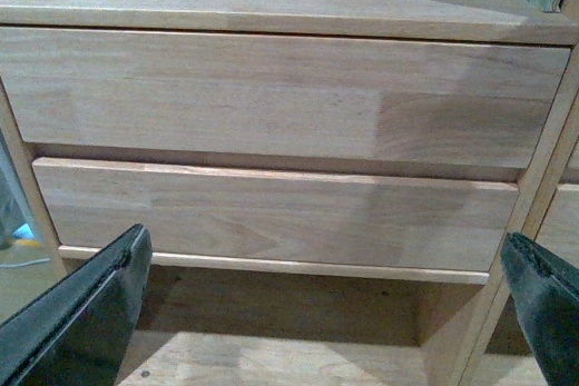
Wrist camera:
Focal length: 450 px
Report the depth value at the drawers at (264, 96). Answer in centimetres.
It's about 43.5 centimetres away.
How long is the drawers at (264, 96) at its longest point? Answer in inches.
Estimated 21.4 inches.
